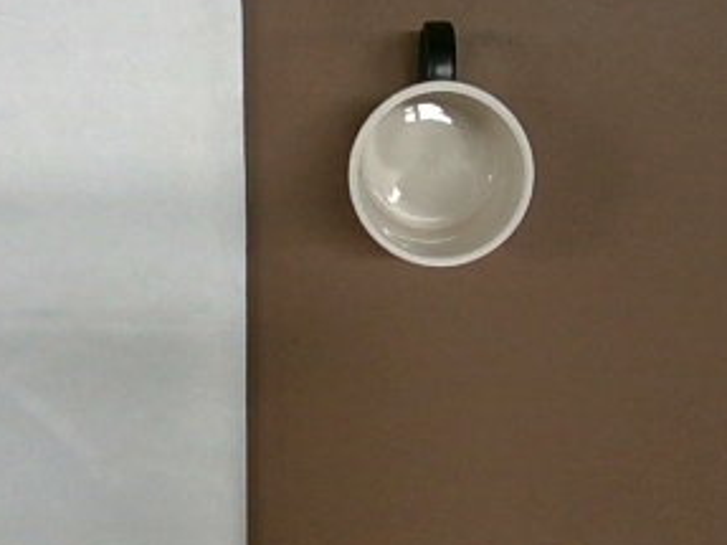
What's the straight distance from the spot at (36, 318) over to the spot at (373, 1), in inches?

about 11.1 inches

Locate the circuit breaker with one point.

not in view

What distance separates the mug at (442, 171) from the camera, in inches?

about 22.9 inches

